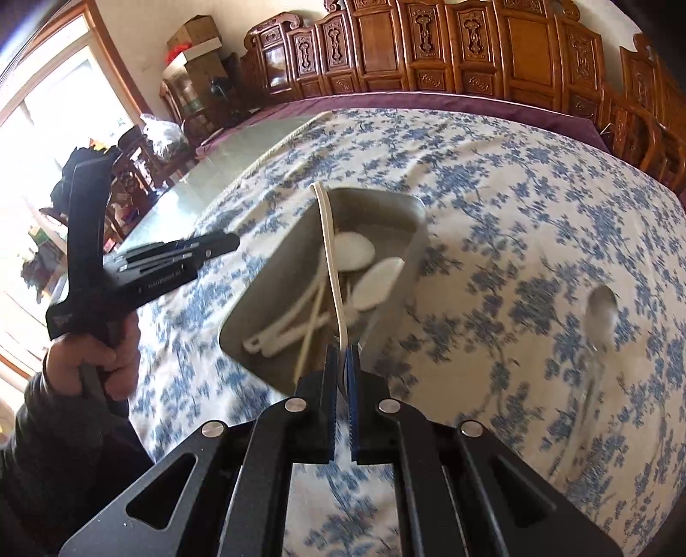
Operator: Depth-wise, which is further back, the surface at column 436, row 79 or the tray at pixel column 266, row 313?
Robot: The surface at column 436, row 79.
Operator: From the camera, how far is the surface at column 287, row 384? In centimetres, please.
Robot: 22.2 centimetres.
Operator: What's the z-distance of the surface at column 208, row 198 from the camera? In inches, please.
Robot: 20.0 inches.
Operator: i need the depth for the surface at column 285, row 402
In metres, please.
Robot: 0.081 metres.
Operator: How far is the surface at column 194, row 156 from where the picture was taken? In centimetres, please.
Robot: 138.1 centimetres.
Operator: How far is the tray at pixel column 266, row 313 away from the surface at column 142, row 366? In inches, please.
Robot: 9.0 inches.
